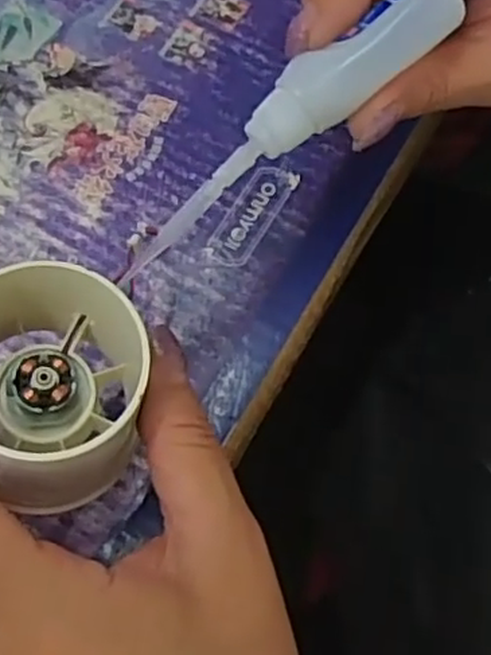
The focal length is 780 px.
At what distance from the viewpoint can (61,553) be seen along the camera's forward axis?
178mm

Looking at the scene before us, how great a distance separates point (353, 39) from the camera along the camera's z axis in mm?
209

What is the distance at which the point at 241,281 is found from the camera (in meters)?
0.29

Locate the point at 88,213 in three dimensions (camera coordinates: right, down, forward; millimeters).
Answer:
(-61, -45, 293)

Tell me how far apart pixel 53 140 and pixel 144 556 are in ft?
0.58

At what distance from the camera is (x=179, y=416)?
0.21 metres

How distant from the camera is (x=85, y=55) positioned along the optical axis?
31.8 centimetres

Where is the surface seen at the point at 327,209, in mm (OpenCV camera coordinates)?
(30, -46, 298)

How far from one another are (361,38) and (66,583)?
15.5 centimetres

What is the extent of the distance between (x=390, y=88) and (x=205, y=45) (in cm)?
13.3

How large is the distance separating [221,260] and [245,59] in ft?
0.31

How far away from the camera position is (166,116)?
31.1cm

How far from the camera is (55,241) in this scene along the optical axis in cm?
28.9

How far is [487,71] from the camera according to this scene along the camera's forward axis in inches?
9.07

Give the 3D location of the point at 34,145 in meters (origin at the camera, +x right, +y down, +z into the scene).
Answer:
(-0.085, -0.073, 0.301)

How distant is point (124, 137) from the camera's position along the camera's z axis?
30.5 cm
